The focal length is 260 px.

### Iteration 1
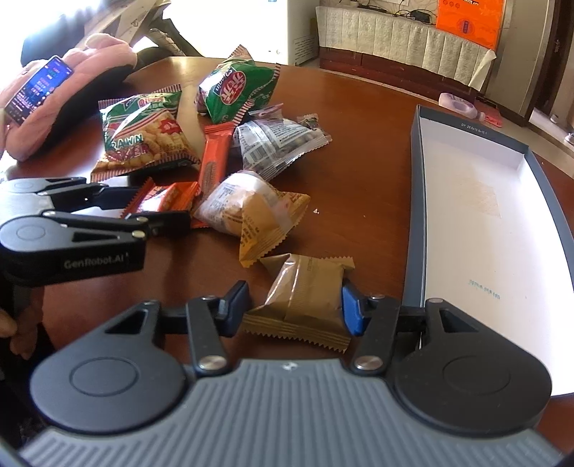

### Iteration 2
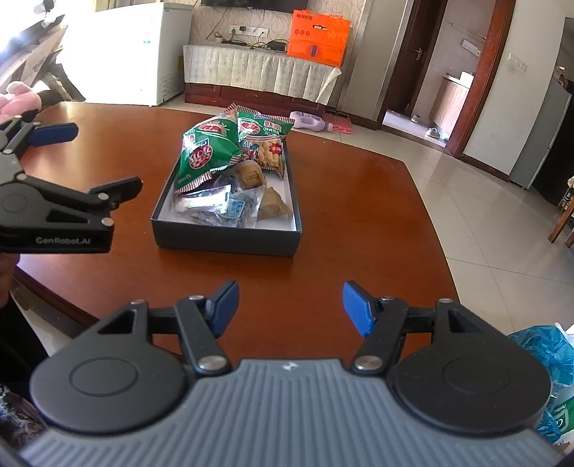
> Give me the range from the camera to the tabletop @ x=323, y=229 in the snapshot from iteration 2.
I'd say 0.367 metres.
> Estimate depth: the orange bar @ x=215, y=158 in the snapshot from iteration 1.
Maybe 0.236 metres.
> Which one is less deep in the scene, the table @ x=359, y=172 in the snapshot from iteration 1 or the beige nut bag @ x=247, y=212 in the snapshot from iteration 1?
The beige nut bag, I think.
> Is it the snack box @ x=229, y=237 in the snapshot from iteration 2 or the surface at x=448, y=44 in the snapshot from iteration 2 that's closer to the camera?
That's the snack box @ x=229, y=237 in the snapshot from iteration 2.
